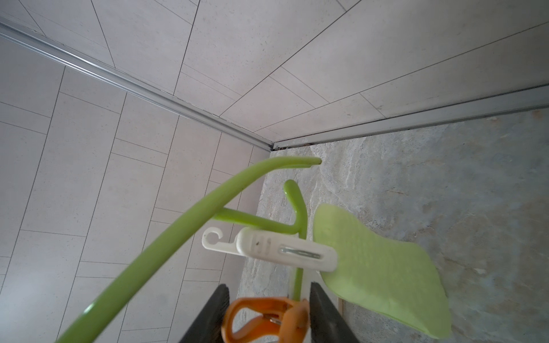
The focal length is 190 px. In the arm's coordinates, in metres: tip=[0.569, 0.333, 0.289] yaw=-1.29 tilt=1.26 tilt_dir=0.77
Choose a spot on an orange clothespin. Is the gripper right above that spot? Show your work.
Orange clothespin: pixel (284, 322)
Spot straight below the gripper: (266, 291)
Offset right in the picture ≈ 0.010 m
Offset up in the picture ≈ -0.011 m
Picture right, in the arm's axes = (cos(yaw), sin(yaw)) = (cos(-1.29), sin(-1.29)) = (0.277, -0.961)
Picture up, in the arm's axes = (-sin(yaw), cos(yaw)) = (0.961, 0.277)
Move = offset right · picture right + offset up · picture up = 0.010 · (0.277, -0.961) + (-0.011) · (0.961, 0.277) = (-0.008, -0.013) m
Target = tip + move = (0.569, 0.333) + (-0.008, -0.013) = (0.561, 0.320) m
Distance to move = √((-0.008)² + (-0.013)²) = 0.015 m
Lined up (within 0.02 m)? 0.015 < 0.02, so yes
